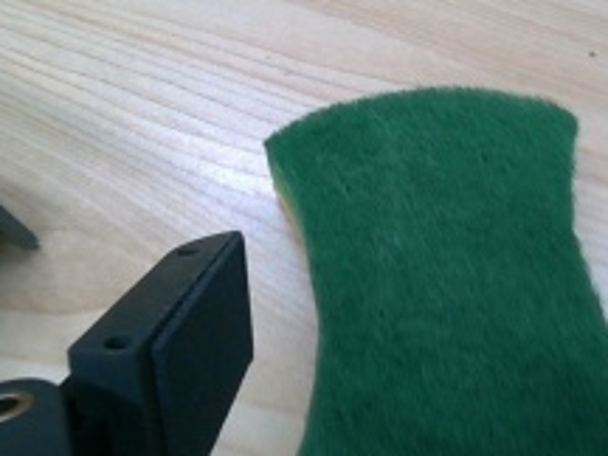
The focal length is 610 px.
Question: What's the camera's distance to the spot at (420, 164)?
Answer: 14.0 cm

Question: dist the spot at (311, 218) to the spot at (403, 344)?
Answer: 3.6 cm

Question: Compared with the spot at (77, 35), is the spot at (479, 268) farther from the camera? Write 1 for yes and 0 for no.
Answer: 0

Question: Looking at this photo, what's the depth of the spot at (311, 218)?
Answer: 14.0 cm

